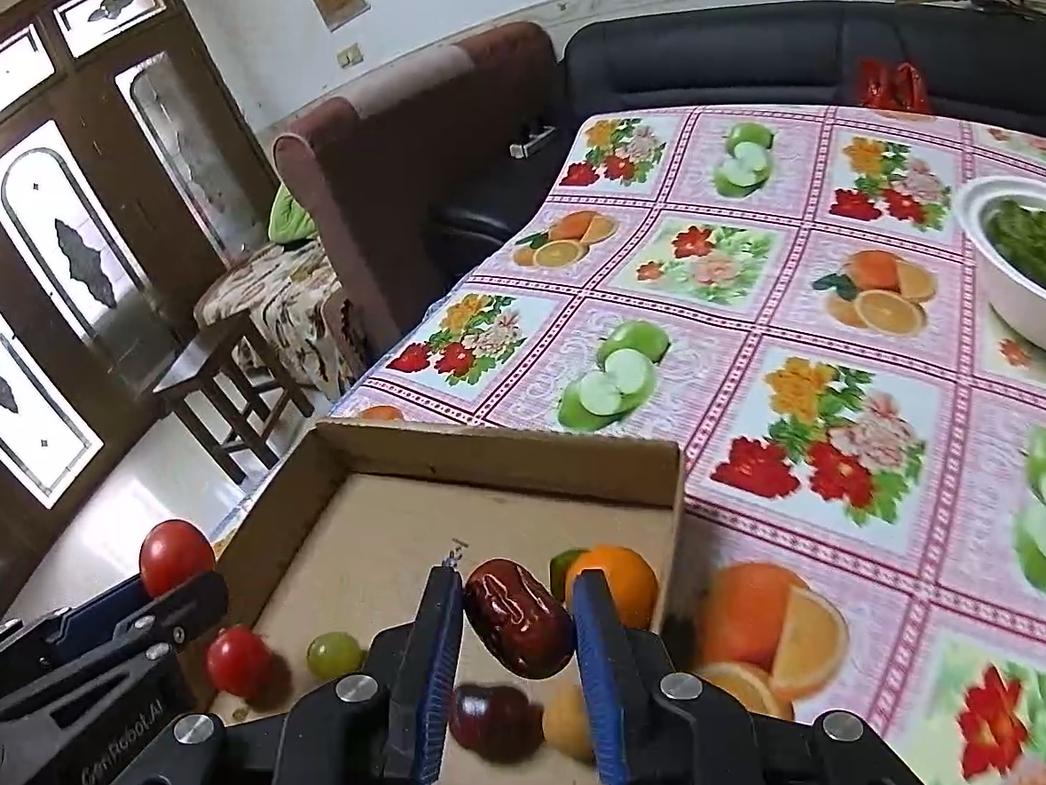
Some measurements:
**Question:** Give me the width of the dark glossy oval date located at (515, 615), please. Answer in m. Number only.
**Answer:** 0.020

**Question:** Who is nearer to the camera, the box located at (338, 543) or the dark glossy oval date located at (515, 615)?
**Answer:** dark glossy oval date

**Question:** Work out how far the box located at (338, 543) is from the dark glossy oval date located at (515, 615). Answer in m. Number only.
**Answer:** 0.180

